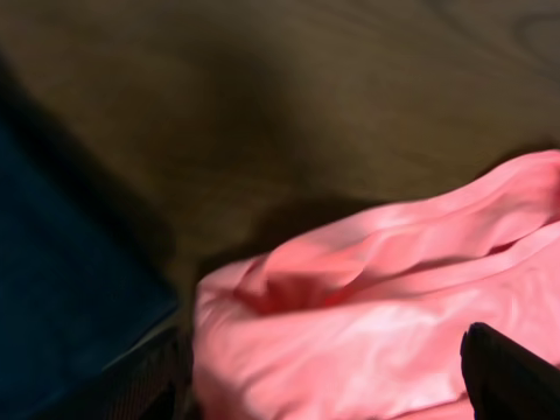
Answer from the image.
From the fingertips, how far forward (along the gripper axis) is the blue fabric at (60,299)? I need it in cm. Number only. 4.7
Which way is the blue fabric from the fingertips, left or right, and how far? I need it in cm. Number only. Use signs: + is left. 10.6
In order to align with the pink garment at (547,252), should the arm translate left or right? right
What is the projected distance from the fingertips to the pink garment along the approach direction? I need it in cm. Number only. 19.3
